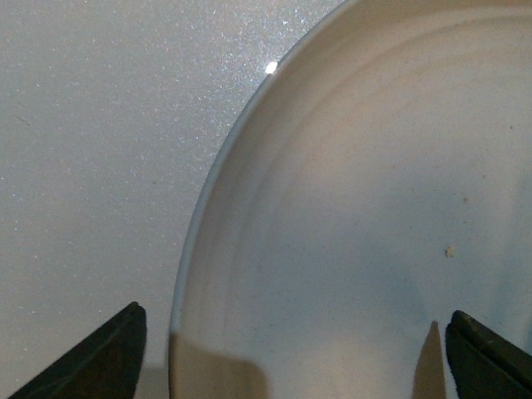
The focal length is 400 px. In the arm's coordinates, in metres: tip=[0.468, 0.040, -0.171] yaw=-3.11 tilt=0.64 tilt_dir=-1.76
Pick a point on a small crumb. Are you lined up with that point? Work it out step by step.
Small crumb: at (448, 251)
Where the gripper would land if lowered straight down: (290, 321)
Gap right in the picture ≈ 0.043 m
Gap up in the picture ≈ 0.020 m
Picture right, in the arm's axes = (cos(yaw), sin(yaw)) = (cos(-3.11), sin(-3.11)) = (-1.000, -0.032)
Picture up, in the arm's axes = (-sin(yaw), cos(yaw)) = (0.032, -1.000)
Move = gap right × picture right + gap up × picture up = 0.043 × (-1.000, -0.032) + 0.020 × (0.032, -1.000) = (-0.042, -0.021) m
Goal = tip + move = (0.468, 0.040) + (-0.042, -0.021) = (0.426, 0.019) m
Length of the move = √((-0.042)² + (-0.021)²) = 0.047 m
Lined up (within 0.02 m)? 0.047 ≥ 0.02, so no
